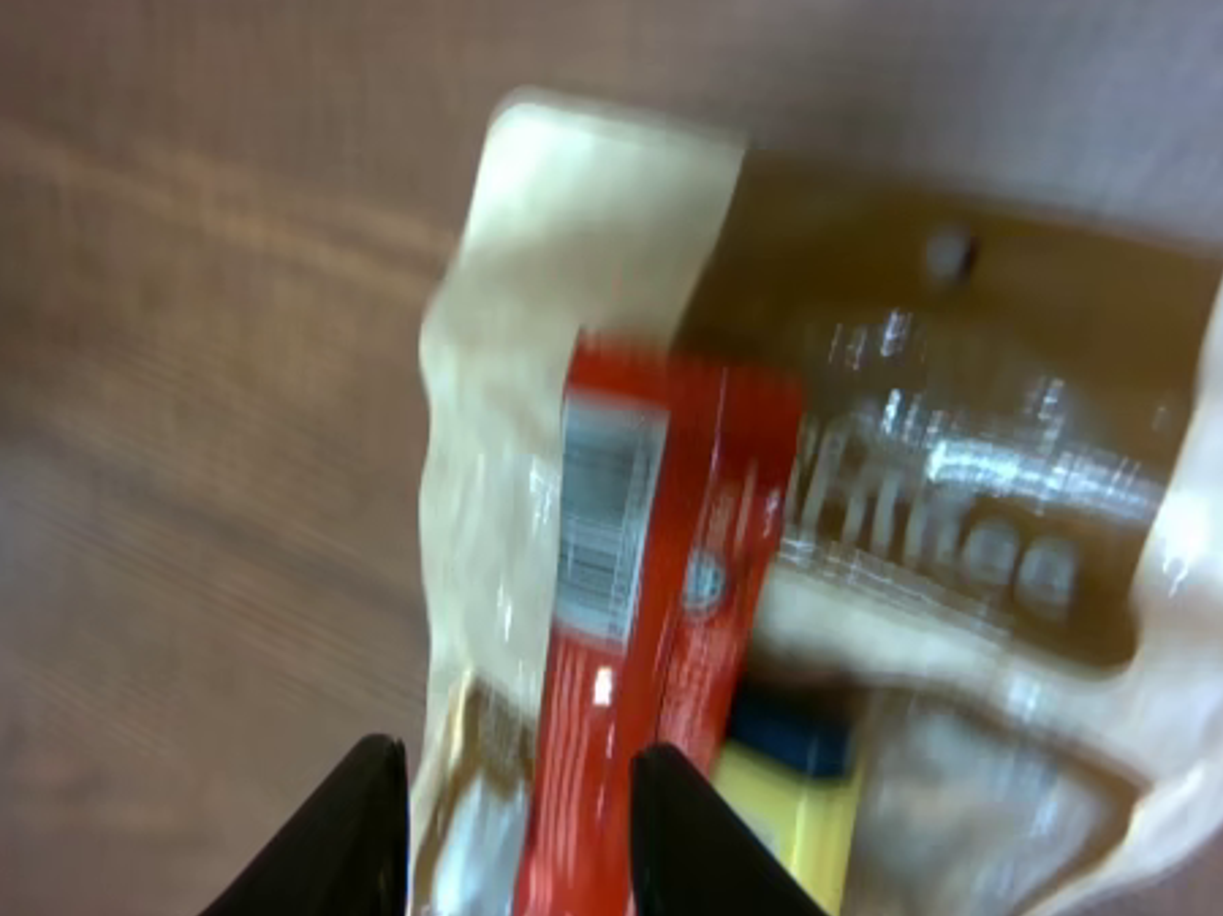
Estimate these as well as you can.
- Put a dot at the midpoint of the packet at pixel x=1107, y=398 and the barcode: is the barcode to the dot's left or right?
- left
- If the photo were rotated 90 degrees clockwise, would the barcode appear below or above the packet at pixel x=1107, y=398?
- above
